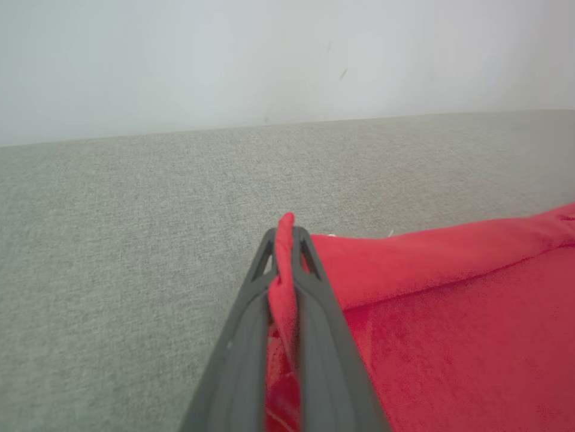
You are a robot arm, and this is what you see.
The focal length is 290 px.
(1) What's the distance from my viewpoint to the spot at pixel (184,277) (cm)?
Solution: 14.8 cm.
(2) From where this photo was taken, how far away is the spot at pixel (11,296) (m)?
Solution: 0.131 m.
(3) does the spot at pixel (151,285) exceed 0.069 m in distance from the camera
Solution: Yes.
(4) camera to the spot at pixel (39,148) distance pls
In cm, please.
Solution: 24.2 cm.
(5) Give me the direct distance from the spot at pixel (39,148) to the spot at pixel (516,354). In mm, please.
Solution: 362 mm.
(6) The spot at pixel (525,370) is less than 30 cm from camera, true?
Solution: Yes.
